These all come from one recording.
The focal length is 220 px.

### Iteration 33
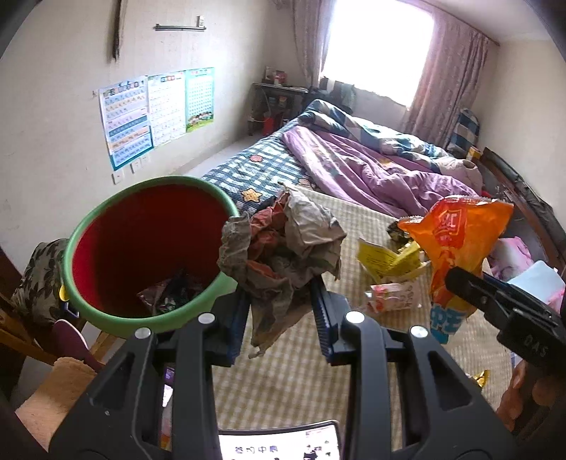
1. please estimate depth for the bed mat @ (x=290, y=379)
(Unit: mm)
The depth is 179 mm.
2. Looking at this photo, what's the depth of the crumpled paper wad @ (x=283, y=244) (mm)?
Looks like 101 mm.
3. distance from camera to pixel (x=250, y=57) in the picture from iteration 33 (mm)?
Roughly 1994 mm from the viewpoint.
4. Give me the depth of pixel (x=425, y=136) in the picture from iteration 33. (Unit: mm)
About 2214 mm from the camera.

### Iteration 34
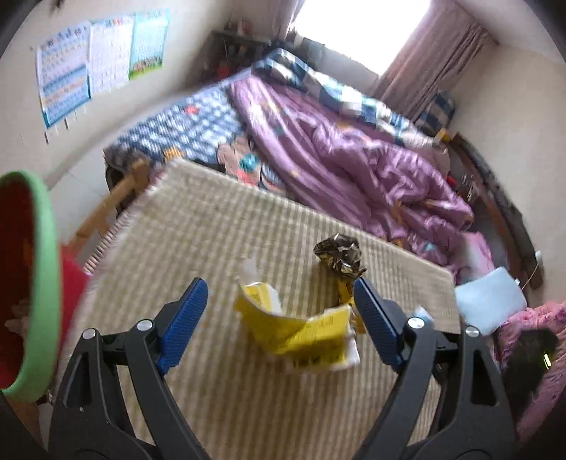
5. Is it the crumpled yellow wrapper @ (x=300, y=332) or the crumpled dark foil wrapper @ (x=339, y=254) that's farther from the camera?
That's the crumpled dark foil wrapper.

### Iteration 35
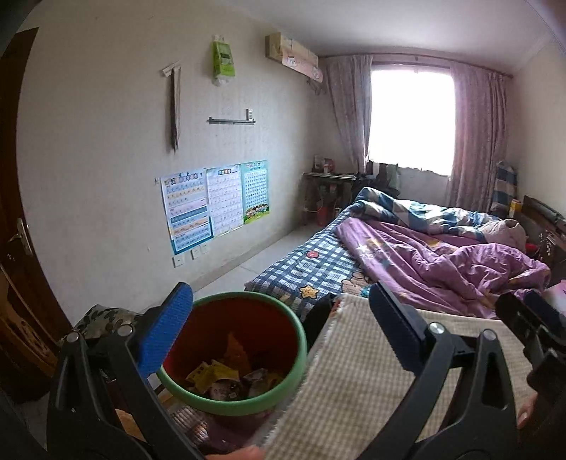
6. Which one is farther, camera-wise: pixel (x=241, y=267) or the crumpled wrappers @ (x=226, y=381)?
Probably pixel (x=241, y=267).
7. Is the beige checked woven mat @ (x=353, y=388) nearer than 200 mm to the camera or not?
no
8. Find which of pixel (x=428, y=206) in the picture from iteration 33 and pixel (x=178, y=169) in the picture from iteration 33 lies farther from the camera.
Pixel (x=178, y=169) in the picture from iteration 33 is farther.
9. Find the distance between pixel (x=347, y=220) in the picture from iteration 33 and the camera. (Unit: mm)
381 mm, roughly.
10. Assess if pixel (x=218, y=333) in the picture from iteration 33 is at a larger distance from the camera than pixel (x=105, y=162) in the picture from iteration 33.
no
